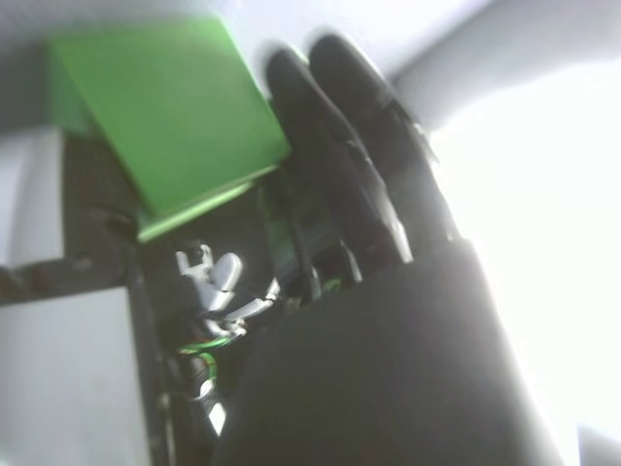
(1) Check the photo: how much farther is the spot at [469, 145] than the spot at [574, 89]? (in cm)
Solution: 13.0 centimeters
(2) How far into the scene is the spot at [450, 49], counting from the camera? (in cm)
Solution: 42.4 centimeters
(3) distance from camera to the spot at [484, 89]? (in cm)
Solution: 42.1 centimeters
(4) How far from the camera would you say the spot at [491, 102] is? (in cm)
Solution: 42.4 centimeters
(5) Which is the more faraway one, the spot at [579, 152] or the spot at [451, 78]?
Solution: The spot at [451, 78]
